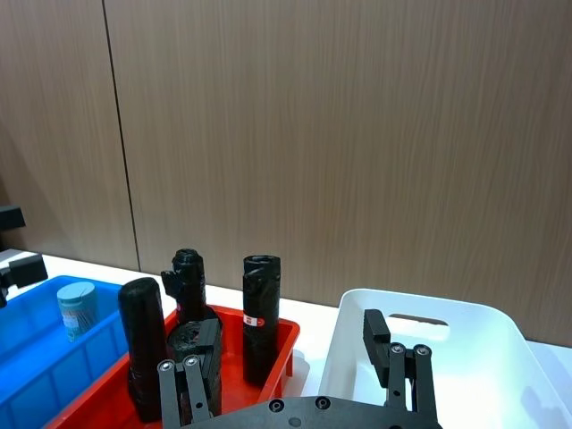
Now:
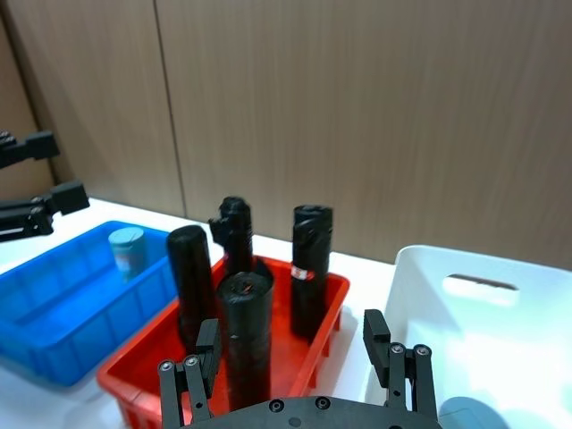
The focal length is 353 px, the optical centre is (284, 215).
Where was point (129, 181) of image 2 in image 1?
[80, 235]
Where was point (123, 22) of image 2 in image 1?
[81, 85]
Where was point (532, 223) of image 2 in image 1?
[458, 264]
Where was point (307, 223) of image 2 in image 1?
[256, 272]
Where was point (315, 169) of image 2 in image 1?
[266, 220]
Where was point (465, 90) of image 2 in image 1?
[391, 150]
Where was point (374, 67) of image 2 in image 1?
[314, 130]
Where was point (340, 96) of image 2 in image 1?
[285, 154]
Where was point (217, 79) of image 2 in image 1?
[172, 138]
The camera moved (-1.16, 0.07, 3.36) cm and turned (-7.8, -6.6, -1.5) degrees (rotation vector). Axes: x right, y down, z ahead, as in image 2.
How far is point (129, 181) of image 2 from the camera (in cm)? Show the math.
Match in image 1: (80, 235)
Lens distortion: small
With the camera's turn undone = (80, 235) rotated by (7.8, 6.6, 1.5) degrees = (131, 182)
Parallax in x = 131 - 129 = 2 px, too small to triangulate
Estimated depth: about 78.0 cm
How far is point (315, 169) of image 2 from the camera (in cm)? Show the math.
Match in image 1: (266, 220)
Lens distortion: small
With the camera's turn undone = (266, 220) rotated by (7.8, 6.6, 1.5) degrees = (307, 172)
Parallax in x = 307 - 315 = -8 px, too small to triangulate
Estimated depth: about 58.6 cm
